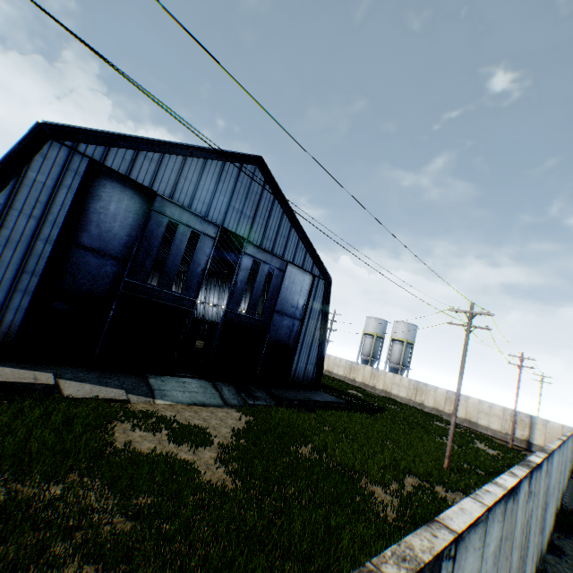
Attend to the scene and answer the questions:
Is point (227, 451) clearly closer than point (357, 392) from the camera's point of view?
Yes

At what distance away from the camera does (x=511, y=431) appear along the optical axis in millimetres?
29484

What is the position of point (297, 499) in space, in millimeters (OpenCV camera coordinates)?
(363, 6888, 9281)

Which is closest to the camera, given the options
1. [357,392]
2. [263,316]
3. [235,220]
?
[235,220]

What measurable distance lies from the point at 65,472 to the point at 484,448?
31970 mm

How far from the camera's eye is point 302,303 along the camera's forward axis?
2642cm

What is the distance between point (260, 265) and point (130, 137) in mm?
11614

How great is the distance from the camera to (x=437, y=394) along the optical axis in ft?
126

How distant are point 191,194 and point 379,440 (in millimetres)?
20079

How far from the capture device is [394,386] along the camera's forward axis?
140 ft

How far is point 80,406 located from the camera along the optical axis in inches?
431

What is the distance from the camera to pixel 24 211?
530 inches

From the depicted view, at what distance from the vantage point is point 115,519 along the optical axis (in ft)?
21.8

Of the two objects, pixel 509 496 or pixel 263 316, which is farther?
pixel 263 316

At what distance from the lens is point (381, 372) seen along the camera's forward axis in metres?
44.6

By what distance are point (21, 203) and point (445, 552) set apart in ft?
60.9

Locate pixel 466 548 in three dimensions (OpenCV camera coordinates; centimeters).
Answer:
(179, 260, 284)

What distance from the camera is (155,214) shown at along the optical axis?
17219 mm

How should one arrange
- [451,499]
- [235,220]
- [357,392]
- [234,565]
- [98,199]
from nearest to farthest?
[234,565]
[451,499]
[98,199]
[235,220]
[357,392]

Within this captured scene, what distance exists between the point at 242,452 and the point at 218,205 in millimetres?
15410

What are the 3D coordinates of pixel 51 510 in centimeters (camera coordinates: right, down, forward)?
(-526, 502, 641)

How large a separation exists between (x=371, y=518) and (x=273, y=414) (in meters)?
8.57

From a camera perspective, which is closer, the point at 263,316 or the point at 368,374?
the point at 263,316
